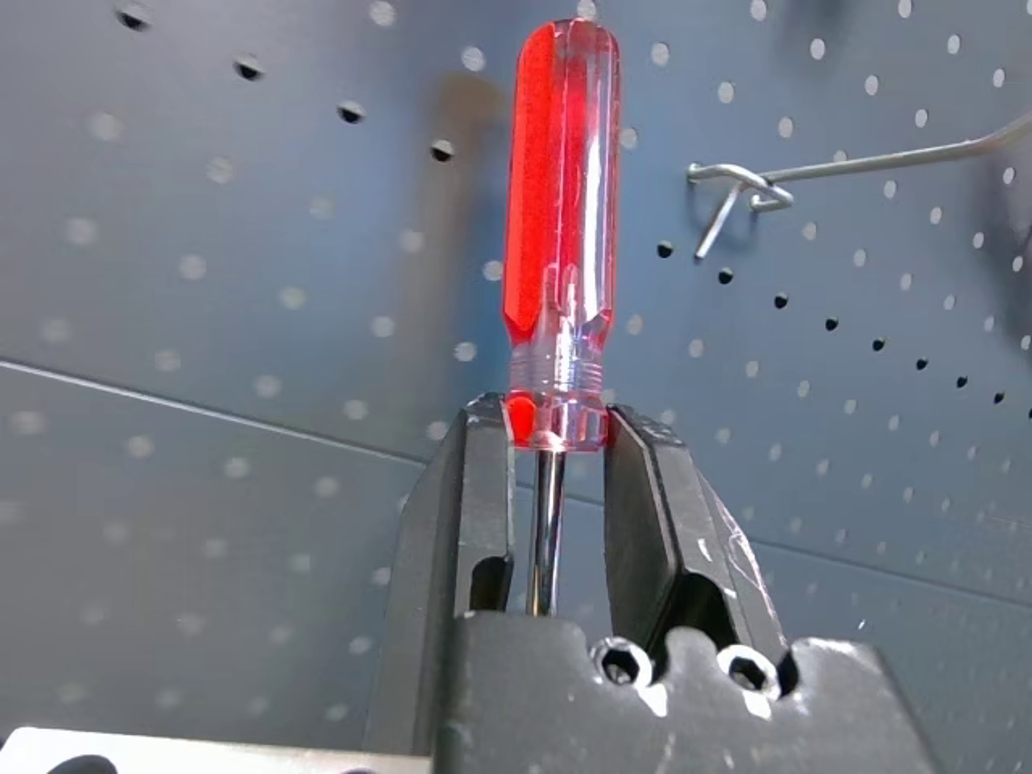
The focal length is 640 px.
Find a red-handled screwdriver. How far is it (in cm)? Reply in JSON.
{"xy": [560, 226], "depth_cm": 14.5}
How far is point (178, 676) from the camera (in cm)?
18.3
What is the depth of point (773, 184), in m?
0.203
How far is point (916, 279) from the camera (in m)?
0.237
